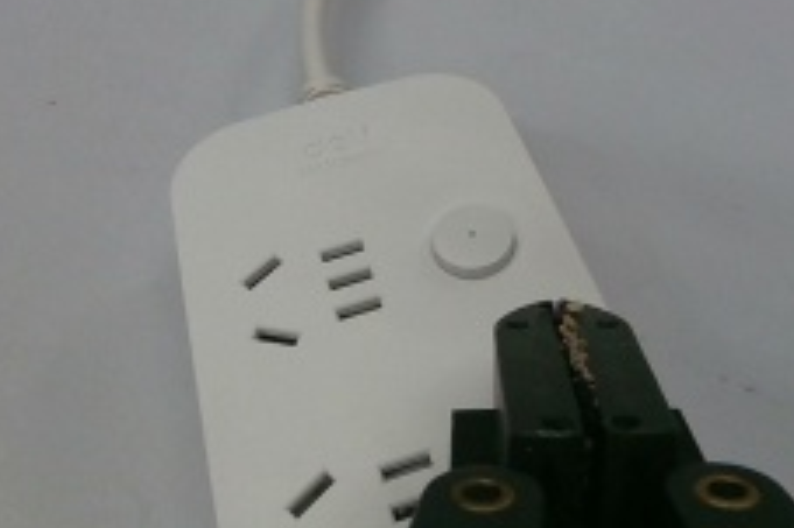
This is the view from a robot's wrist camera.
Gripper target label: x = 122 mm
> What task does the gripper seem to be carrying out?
Probably pressing a power strip's button
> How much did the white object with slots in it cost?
Can't tell from the photo
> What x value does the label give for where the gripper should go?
The label gives an x value of 122 mm.
> The round button at 473,239 — how wide is it in reality?
Roughly 14 mm.
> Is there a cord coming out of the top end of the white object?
Yes, there is
